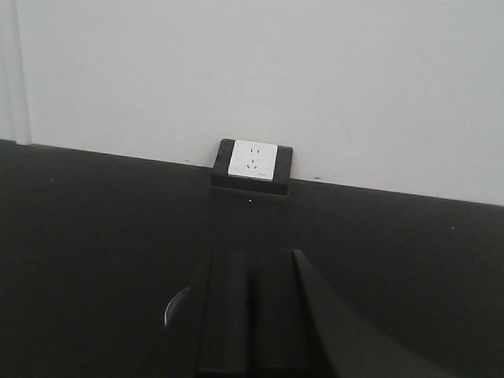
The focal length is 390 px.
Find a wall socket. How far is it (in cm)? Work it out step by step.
Position in the image: (253, 157)
Opposite edges: (230, 157), (275, 163)
Apparent span = √((275 - 230)² + (163 - 157)²) = 45 px
Real span ≈ 8.7 cm
Distance = focal length × real span / apparent span = 390 × 8.7 / 45 = 75.4 cm
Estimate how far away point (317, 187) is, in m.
0.775
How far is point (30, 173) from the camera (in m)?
0.713
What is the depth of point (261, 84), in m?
0.742
